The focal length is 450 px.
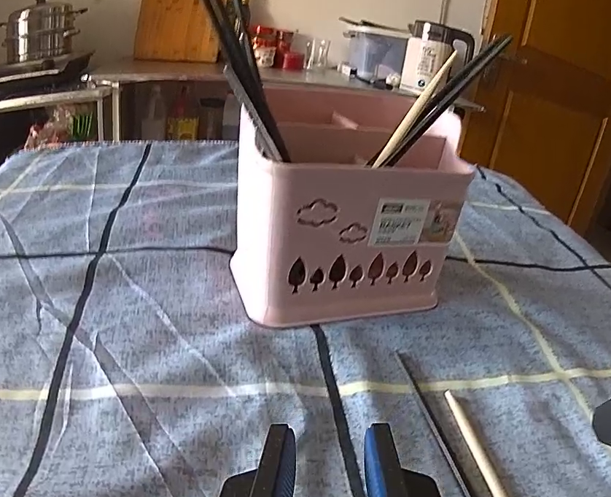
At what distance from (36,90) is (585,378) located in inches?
55.05

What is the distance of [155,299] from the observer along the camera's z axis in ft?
0.98

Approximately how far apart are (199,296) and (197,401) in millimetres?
98

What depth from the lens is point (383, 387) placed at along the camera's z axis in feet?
0.82

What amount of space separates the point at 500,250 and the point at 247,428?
1.083 feet

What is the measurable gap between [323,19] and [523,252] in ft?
4.64

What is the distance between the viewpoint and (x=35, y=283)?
0.30 m

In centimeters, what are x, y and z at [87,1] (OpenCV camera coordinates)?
(-80.6, -95.1, 134.4)

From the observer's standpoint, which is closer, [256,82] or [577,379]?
[256,82]

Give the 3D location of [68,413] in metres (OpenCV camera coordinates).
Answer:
(-0.129, 0.083, 0.206)

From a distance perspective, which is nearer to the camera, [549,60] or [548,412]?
[548,412]

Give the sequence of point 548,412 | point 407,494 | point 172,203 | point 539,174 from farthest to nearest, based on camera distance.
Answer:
1. point 539,174
2. point 172,203
3. point 548,412
4. point 407,494

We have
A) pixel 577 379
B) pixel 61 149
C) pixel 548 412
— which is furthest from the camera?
pixel 61 149

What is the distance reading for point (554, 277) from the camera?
40.4cm

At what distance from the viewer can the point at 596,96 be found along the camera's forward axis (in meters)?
1.44

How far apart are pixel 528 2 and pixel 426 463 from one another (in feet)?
5.21

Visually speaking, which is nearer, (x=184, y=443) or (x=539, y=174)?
(x=184, y=443)

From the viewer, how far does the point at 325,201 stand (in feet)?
0.86

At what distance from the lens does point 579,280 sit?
1.325ft

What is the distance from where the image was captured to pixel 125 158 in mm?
545

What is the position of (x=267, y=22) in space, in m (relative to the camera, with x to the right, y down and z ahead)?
(-0.147, -0.847, 1.517)

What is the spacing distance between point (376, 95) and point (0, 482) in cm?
35.4

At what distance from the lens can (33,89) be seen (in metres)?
1.09
